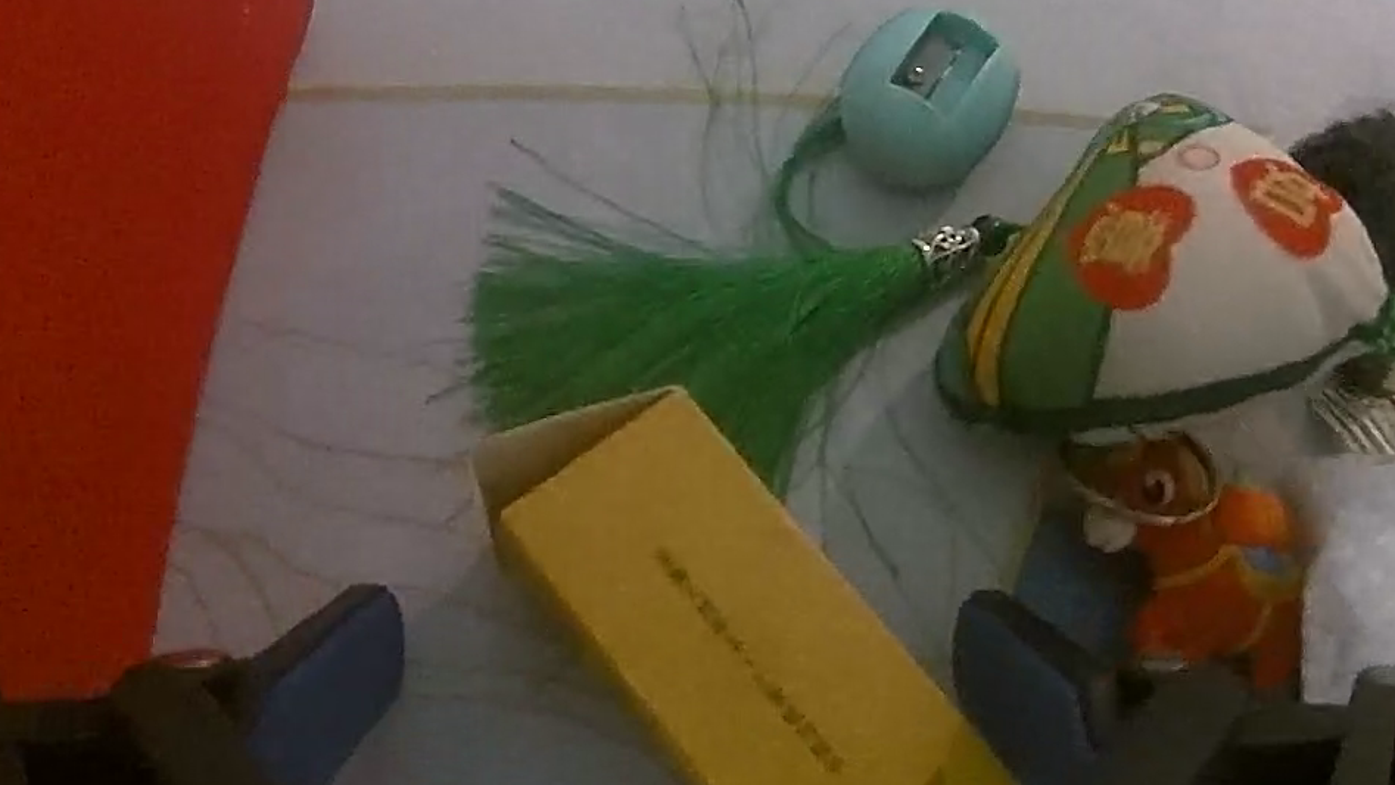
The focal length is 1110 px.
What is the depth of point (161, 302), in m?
0.159
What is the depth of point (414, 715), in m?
0.157
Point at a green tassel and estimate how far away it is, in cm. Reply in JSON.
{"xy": [576, 314], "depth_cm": 18.8}
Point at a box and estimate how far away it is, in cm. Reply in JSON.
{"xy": [634, 520], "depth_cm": 13.7}
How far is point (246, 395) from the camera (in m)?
0.179
